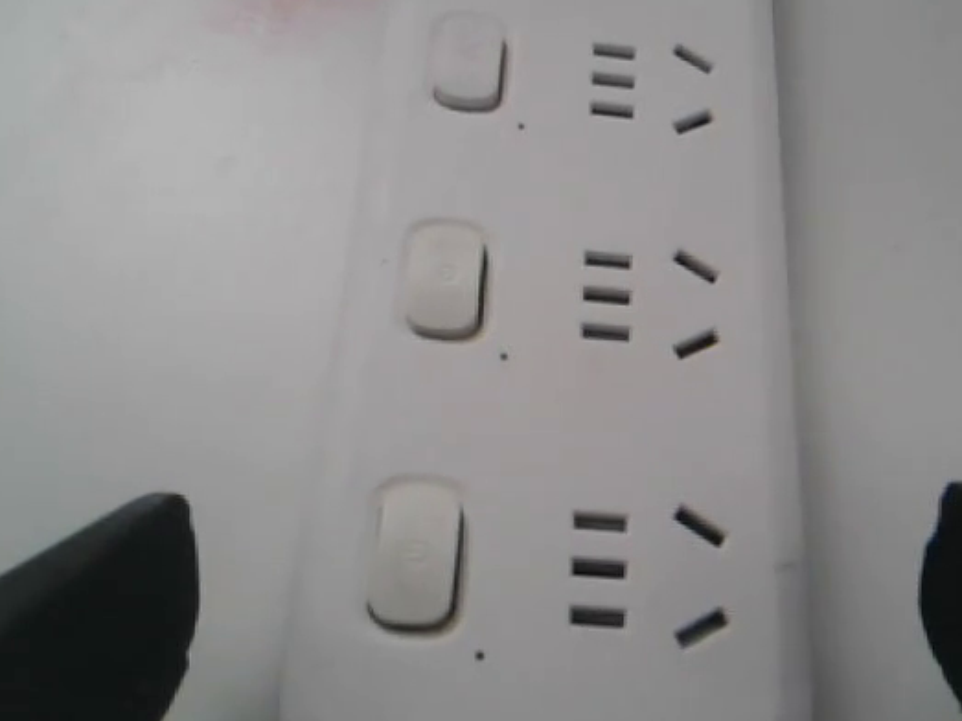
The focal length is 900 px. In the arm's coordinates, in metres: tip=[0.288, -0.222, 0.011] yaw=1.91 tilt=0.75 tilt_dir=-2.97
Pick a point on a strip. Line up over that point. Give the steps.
Strip: pixel (578, 409)
Where the gripper would land: (567, 589)
Error right in the picture ≈ 0.001 m
Error up in the picture ≈ 0.025 m
Picture right, in the arm's axes = (cos(yaw), sin(yaw)) = (cos(1.91), sin(1.91)) = (-0.333, 0.943)
Picture up, in the arm's axes = (-sin(yaw), cos(yaw)) = (-0.943, -0.333)
Move = error right · picture right + error up · picture up = 0.001 · (-0.333, 0.943) + 0.025 · (-0.943, -0.333) = (-0.024, -0.007) m
Goal = tip + move = (0.288, -0.222) + (-0.024, -0.007) = (0.264, -0.229) m
Distance to move = √((-0.024)² + (-0.007)²) = 0.025 m
Already lined up (within 0.02 m)? 0.025 ≥ 0.02, so no
